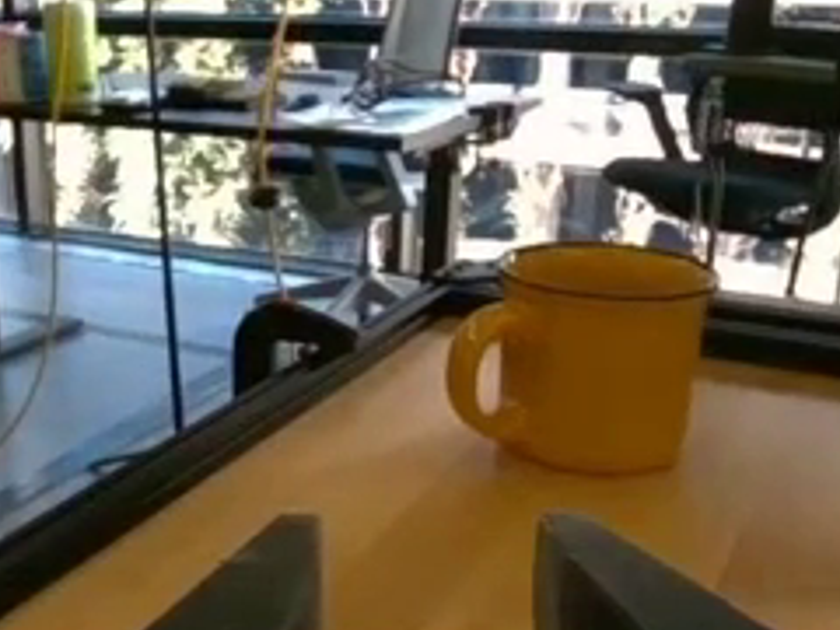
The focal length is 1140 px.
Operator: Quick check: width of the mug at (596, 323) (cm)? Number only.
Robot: 11.5
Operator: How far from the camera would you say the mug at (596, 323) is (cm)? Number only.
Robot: 54.2
